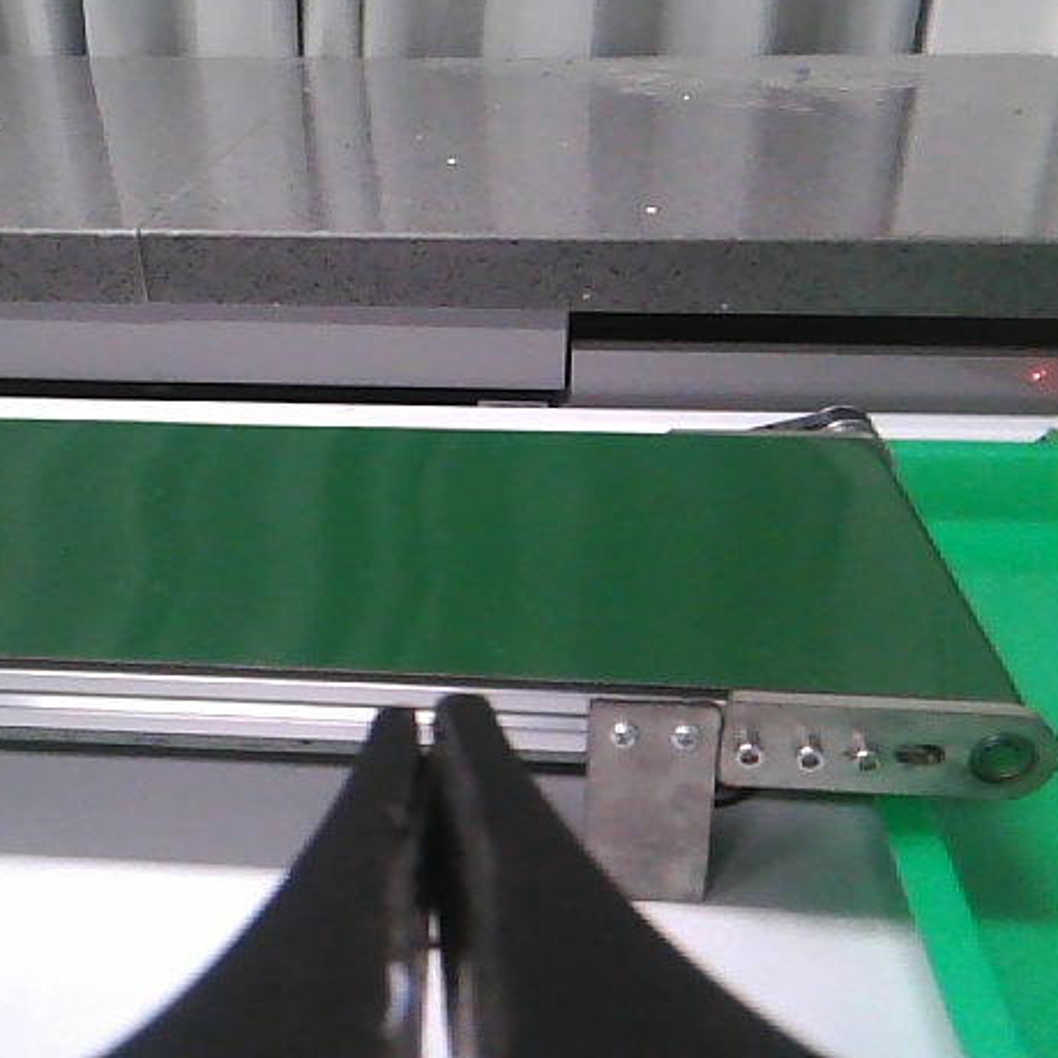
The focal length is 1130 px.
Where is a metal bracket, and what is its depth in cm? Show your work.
Position in the image: (651, 747)
Edge pixels: (586, 798), (713, 801)
Apparent size = √((713 - 586)² + (801 - 798)²) = 127 px
True size ≈ 3.3 cm
Depth = focal length · true size / apparent size = 1130 · 3.3 / 127 = 29.4 cm
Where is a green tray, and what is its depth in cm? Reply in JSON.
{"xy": [1040, 913], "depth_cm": 30.9}
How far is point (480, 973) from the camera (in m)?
0.07
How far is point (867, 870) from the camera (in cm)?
32.9
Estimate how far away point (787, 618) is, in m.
0.32
